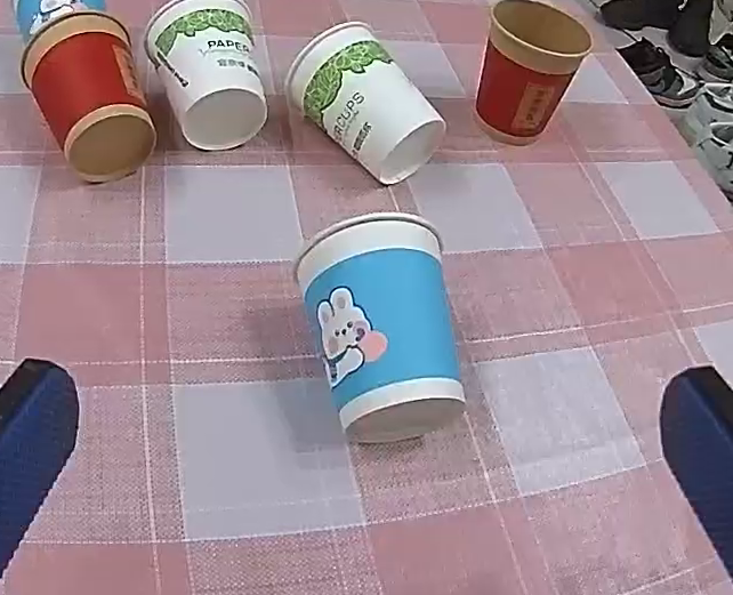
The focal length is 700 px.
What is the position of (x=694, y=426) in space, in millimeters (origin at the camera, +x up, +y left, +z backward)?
(-23, -53, -106)

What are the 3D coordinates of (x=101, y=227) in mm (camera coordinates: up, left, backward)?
(35, 148, -371)

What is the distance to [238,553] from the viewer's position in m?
0.28

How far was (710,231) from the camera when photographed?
469 millimetres

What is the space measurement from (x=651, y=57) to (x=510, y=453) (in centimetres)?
133.6

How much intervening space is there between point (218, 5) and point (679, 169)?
14.57 inches

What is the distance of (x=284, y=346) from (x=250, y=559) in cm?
11.2

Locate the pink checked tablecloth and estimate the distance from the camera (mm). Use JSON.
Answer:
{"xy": [204, 545], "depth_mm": 277}

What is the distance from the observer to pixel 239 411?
321 mm

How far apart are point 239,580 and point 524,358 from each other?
7.42 inches

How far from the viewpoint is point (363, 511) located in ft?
0.99

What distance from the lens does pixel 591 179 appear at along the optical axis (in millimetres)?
480

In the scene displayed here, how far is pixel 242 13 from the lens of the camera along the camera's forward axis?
428mm

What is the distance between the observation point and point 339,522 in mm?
297

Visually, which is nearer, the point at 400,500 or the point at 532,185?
the point at 400,500

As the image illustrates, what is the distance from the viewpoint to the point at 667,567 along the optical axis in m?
0.30

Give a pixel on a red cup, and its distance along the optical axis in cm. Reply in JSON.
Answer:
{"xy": [532, 71], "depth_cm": 43.5}

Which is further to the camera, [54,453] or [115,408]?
[115,408]

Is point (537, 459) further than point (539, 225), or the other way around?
point (539, 225)
